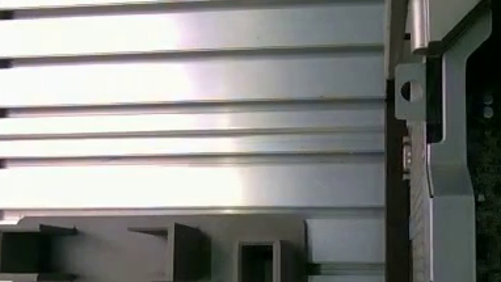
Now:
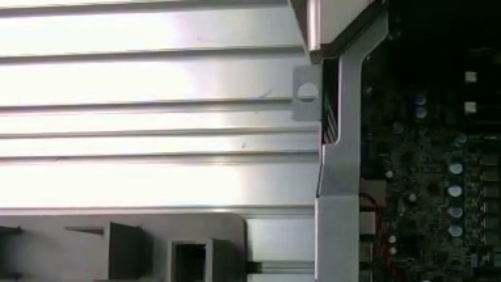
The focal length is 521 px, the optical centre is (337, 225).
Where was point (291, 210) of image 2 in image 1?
[351, 211]
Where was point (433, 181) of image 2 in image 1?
[499, 182]
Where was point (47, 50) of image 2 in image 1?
[101, 49]
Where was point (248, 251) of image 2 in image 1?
[308, 252]
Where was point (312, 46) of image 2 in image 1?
[417, 44]
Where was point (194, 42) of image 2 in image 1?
[251, 41]
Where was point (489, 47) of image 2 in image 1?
out of view
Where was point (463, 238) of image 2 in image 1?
out of view
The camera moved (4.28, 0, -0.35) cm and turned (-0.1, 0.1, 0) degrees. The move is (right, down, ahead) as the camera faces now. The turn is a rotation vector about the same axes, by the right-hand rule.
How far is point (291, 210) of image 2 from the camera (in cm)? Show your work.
Match in image 1: (351, 211)
Lens distortion: small
Corrected for the turn = (351, 211) rotated by (0.1, -0.1, 0) degrees = (350, 210)
Shift in x = 350 - 291 = 59 px
Pixels from centre = 350 - 337 = 13 px
Depth = (focal length * move right - pixels from centre * move ahead) / shift = (521 * 4.28 - 13 * (-0.35)) / 59 = (2229.88 - (-4.55)) / 59 = 2234.43 / 59 = 37.9 cm
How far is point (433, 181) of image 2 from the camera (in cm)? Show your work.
Match in image 1: (499, 182)
Lens distortion: small
Corrected for the turn = (499, 182) rotated by (0.1, -0.1, 0) degrees = (498, 181)
Shift in x = 498 - 433 = 65 px
Pixels from centre = 498 - 337 = 161 px
Depth = (focal length * move right - pixels from centre * move ahead) / shift = (521 * 4.28 - 161 * (-0.35)) / 65 = (2229.88 - (-56.35)) / 65 = 2286.23 / 65 = 35.2 cm
